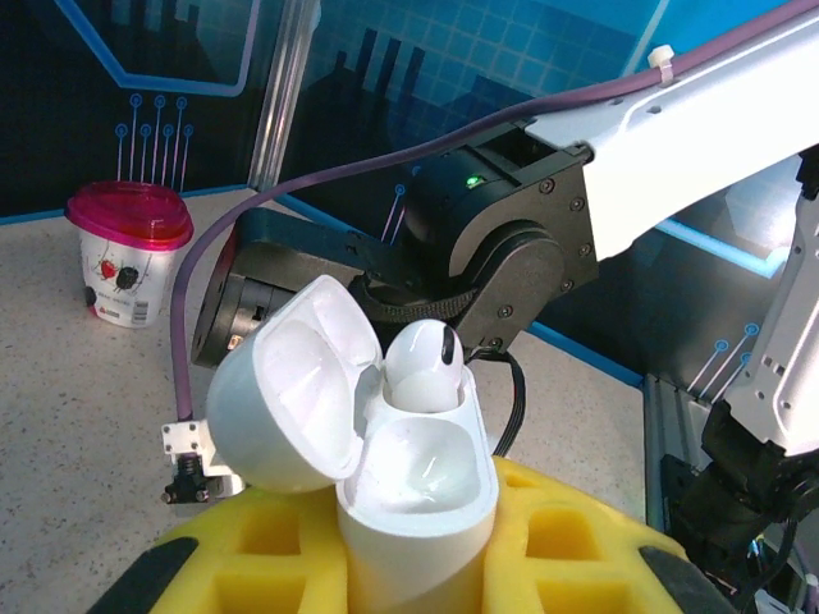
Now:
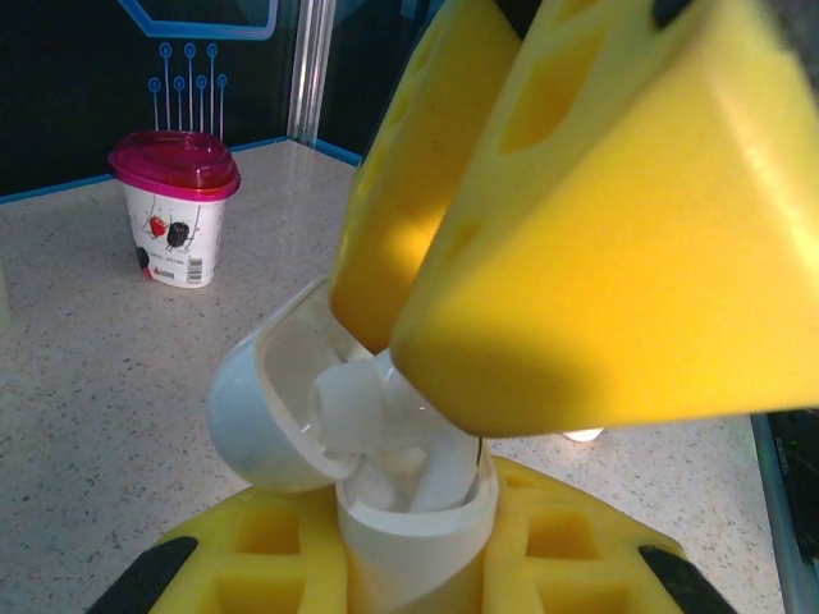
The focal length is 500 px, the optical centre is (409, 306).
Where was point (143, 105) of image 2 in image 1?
[108, 148]
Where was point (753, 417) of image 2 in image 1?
[646, 477]
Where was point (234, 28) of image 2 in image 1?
[205, 85]
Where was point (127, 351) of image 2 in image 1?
[64, 385]
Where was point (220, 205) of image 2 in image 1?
[171, 254]
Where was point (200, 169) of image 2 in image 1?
[154, 221]
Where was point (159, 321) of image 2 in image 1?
[99, 359]
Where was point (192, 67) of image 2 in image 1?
[160, 116]
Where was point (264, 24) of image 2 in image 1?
[234, 83]
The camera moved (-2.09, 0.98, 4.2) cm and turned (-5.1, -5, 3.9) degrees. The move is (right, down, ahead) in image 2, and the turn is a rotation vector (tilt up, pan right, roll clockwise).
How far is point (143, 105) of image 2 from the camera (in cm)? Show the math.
Match in image 1: (108, 148)
Lens distortion: small
Without the rotation = (108, 148) rotated by (5.1, 5, -3.9) degrees = (146, 126)
Disparity in y = 126 - 105 = 21 px
Pixels from centre = 126 - 306 = -180 px
Depth = (focal length × move down - pixels from centre × move ahead) / disparity = (500 × 0.98 - (-180) × 4.2) / 21 = (490 - (-756)) / 21 = 1246 / 21 = 59.3 cm
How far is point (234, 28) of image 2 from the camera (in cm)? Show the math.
Match in image 1: (205, 85)
Lens distortion: small
Without the rotation = (205, 85) rotated by (5.1, 5, -3.9) degrees = (231, 51)
Disparity in y = 51 - 28 = 23 px
Pixels from centre = 51 - 306 = -255 px
Depth = (focal length × move down - pixels from centre × move ahead) / disparity = (500 × 0.98 - (-255) × 4.2) / 23 = (490 - (-1071)) / 23 = 1561 / 23 = 67.9 cm
